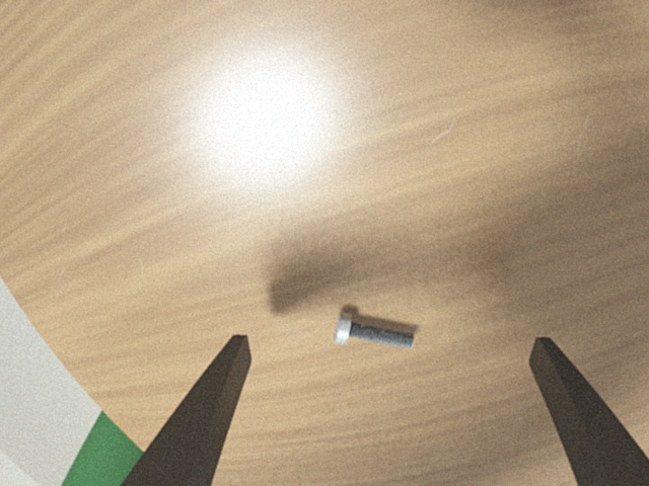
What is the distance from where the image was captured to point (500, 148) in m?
0.107

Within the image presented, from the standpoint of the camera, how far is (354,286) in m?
0.134

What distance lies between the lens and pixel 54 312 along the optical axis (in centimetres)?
16.0

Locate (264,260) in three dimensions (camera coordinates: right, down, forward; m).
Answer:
(-0.021, 0.006, 0.133)

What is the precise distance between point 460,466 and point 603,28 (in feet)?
0.716

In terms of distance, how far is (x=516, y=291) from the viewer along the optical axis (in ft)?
0.425

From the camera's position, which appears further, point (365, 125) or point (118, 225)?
point (118, 225)

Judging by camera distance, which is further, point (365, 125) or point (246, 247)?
point (246, 247)

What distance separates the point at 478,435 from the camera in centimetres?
17.1

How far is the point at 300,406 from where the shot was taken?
16.8 centimetres

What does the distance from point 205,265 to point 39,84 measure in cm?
9.5

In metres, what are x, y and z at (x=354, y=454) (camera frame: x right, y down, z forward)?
(0.014, 0.111, 0.184)

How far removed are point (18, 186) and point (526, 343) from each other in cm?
22.2

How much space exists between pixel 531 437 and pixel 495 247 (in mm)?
127

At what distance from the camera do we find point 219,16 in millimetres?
97

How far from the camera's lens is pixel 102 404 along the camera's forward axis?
191 mm

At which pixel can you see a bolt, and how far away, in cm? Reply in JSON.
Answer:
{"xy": [369, 333], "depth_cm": 13.5}
